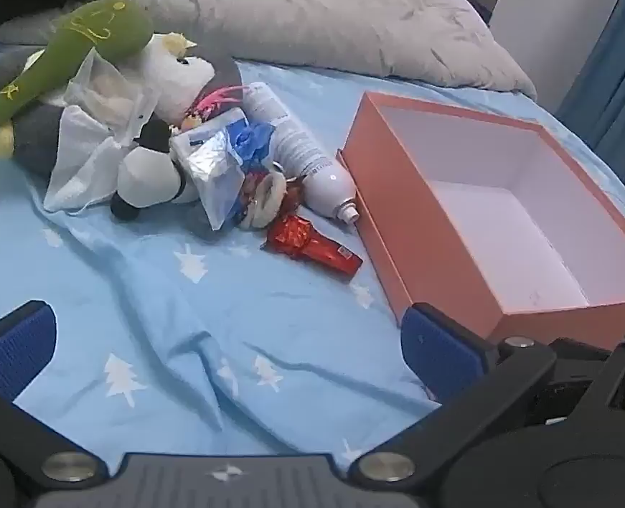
Which has the larger depth value, pixel [138, 33] or pixel [280, 153]?
A. pixel [138, 33]
B. pixel [280, 153]
B
how far apart pixel [69, 67] and pixel [320, 260]
A. 31.8 centimetres
B. 14.8 centimetres
A
Please determine whether pixel [499, 384] is closer to the camera than pixel [320, 260].
A. Yes
B. No
A
Estimate depth: pixel [69, 67].
A. 72.8 centimetres
B. 46.5 centimetres
B
What is the depth value of pixel [95, 189]?
A. 49.1 centimetres
B. 17.8 centimetres
C. 10.7 centimetres
D. 29.5 centimetres
A
